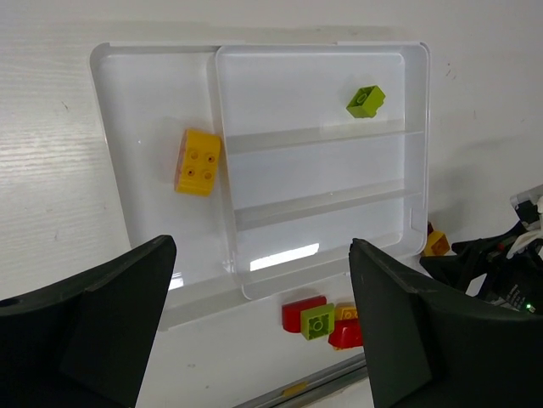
If my eyes are on the small red plastic brick seen at (345,336) and I'm where the camera is, should I glance right or left to spot the yellow lego seen at (200,146)?
Options: left | right
left
I want to add a text label beside the yellow lego seen at (200,146) on its side facing the gripper. Should it go to the left or right of the yellow lego seen at (200,146)?
Options: left | right
right
